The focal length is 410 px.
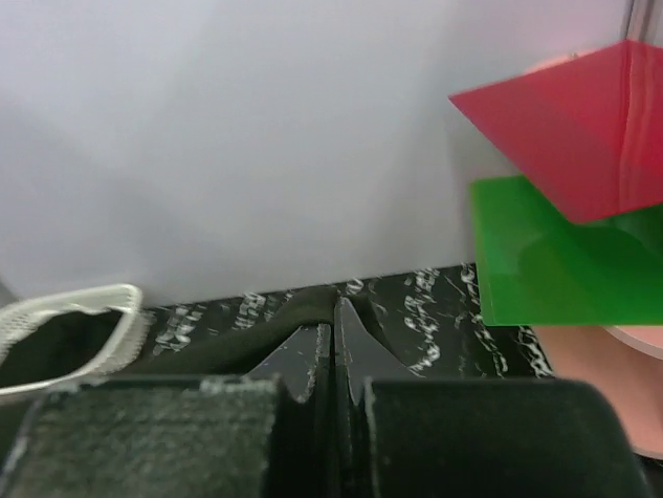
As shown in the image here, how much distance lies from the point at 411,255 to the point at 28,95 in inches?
26.89

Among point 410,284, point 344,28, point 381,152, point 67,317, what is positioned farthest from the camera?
point 67,317

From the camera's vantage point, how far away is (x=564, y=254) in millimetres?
480

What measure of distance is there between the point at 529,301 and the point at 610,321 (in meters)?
0.075

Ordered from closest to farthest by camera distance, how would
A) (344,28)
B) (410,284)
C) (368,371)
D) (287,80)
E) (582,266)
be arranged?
(368,371), (582,266), (344,28), (287,80), (410,284)

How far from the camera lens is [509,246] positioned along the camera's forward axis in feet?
1.683

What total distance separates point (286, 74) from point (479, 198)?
0.337 meters

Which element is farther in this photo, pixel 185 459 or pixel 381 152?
pixel 381 152

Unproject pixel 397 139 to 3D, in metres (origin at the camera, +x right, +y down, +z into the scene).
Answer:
(0.104, -0.172, 0.649)

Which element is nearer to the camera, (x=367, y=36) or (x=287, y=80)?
(x=367, y=36)

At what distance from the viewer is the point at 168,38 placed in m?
0.570

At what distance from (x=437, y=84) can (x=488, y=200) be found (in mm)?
185

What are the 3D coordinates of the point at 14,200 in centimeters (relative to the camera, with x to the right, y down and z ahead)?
(-57.8, -8.8, 74.7)

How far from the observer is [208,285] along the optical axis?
862mm

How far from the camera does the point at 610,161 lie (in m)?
0.326

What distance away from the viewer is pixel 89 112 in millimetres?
639

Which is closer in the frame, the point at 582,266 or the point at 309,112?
the point at 582,266

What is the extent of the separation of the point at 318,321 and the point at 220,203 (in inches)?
25.83

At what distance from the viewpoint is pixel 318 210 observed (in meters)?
0.737

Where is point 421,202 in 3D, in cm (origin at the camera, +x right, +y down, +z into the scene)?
(15.8, -8.1, 72.0)

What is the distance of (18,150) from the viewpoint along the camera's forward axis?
68.4cm

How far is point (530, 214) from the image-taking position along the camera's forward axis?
55.6 cm

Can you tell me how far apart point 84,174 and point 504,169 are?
0.712 metres
